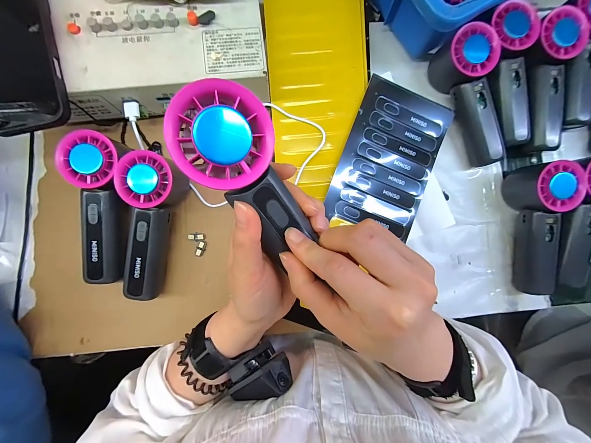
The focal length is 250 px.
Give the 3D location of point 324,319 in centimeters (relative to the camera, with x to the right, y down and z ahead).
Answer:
(1.9, 6.4, 16.5)

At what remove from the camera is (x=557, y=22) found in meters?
0.292

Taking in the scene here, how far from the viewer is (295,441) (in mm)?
188

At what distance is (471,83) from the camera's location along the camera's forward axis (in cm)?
30.1

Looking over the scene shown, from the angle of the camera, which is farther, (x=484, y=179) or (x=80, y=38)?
(x=484, y=179)

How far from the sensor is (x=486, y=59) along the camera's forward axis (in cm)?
28.8

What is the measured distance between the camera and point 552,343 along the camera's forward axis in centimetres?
47.7

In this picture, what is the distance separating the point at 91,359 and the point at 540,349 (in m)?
0.758

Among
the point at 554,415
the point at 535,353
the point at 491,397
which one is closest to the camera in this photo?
the point at 491,397

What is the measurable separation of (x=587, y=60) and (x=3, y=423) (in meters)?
0.734

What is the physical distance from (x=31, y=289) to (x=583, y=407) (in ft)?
2.781

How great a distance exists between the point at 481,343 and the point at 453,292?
0.339ft

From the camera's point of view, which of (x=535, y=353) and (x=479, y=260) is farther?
(x=535, y=353)

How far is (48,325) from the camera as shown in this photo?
29.1 cm

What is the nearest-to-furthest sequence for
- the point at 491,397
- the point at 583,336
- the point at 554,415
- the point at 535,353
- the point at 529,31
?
the point at 491,397
the point at 554,415
the point at 529,31
the point at 583,336
the point at 535,353

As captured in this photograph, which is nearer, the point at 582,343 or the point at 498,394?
the point at 498,394

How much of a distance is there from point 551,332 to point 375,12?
628 millimetres

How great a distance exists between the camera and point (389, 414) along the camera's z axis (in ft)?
0.674

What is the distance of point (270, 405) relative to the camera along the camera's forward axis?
211mm

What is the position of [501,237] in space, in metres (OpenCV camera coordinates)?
(0.270, 0.021, 0.334)

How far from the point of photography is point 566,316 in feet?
1.502

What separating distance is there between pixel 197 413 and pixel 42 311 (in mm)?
219

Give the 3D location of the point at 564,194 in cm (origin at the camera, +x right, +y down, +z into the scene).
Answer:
(29.8, -3.0, 28.2)
